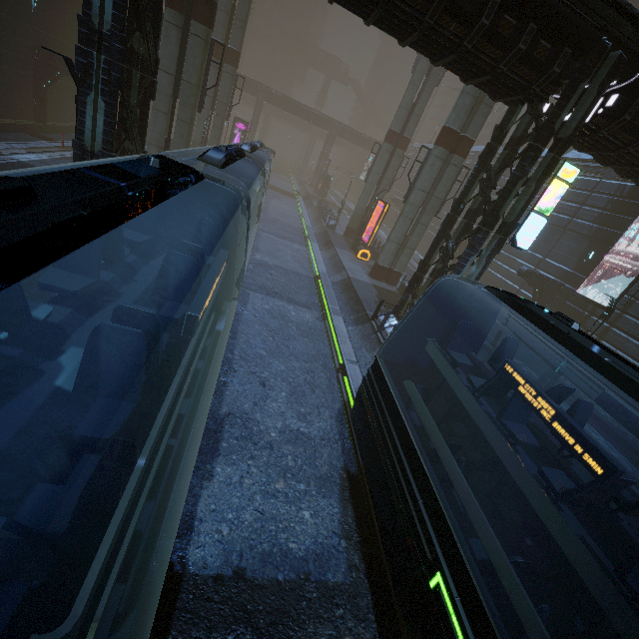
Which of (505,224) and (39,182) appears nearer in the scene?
(39,182)

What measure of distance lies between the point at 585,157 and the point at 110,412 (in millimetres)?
33919

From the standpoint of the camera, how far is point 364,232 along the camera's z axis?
91.8ft

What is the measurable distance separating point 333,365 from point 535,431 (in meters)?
8.34

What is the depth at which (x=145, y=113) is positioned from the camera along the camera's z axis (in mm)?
11383

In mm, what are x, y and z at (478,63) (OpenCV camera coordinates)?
(4895, -7872, 9820)

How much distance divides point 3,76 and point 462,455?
109 feet

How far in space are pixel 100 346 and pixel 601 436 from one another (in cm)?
2031

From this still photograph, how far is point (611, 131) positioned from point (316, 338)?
1297cm

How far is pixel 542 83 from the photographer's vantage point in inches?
385

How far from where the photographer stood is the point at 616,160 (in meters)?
12.5

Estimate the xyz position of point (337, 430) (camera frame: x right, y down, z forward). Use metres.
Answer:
(0.60, 3.59, 10.30)

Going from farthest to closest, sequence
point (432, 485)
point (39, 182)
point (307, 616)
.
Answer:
point (307, 616)
point (432, 485)
point (39, 182)

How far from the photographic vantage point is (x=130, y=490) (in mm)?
2309

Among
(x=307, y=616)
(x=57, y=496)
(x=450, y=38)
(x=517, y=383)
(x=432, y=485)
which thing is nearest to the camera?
(x=57, y=496)

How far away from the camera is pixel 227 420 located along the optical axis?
8961 mm

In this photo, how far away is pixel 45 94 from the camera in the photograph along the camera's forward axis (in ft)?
78.1

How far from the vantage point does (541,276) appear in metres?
22.0

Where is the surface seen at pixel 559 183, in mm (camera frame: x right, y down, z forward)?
(8731, -4955, 11617)

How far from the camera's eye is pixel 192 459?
7.61 metres

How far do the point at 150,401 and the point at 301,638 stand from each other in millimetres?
4923

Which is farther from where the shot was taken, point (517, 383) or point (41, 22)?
point (41, 22)

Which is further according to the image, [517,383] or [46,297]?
[46,297]
